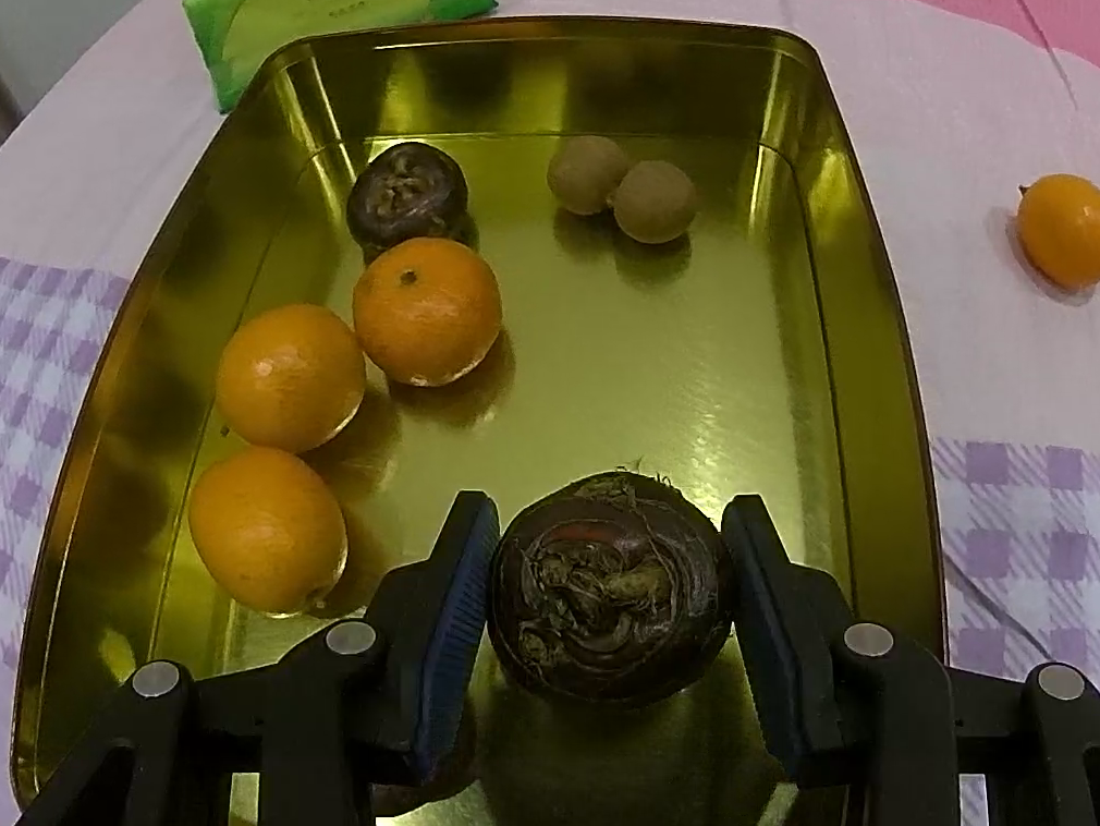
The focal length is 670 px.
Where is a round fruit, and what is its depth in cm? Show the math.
Pixel: (425, 299)
Edge pixels: (353, 311), (501, 311)
Size in pixels = 501 − 353 = 148 px
Real size ≈ 3.7 cm
Distance = focal length × real size ÷ size in pixels = 670 × 3.7 ÷ 148 = 16.8 cm
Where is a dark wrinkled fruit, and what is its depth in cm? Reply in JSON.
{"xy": [612, 584], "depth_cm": 9.2}
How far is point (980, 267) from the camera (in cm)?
19.8
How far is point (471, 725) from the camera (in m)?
0.13
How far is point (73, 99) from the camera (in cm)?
27.1
